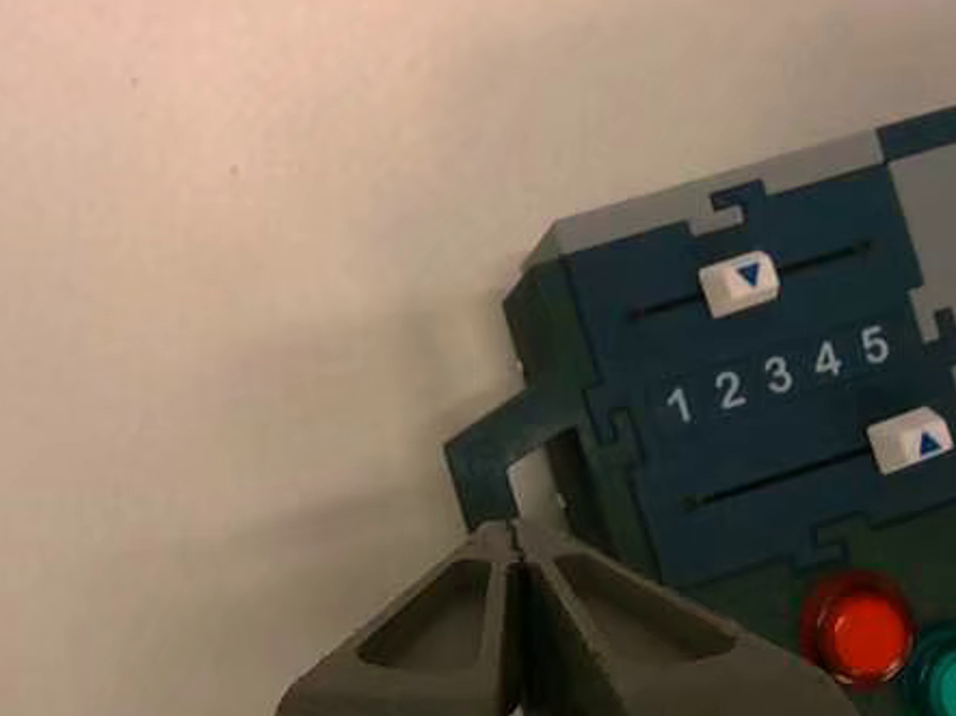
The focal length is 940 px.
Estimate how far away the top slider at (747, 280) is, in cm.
24.7
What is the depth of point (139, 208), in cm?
34.7
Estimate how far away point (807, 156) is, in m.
0.27
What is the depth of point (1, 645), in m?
0.34
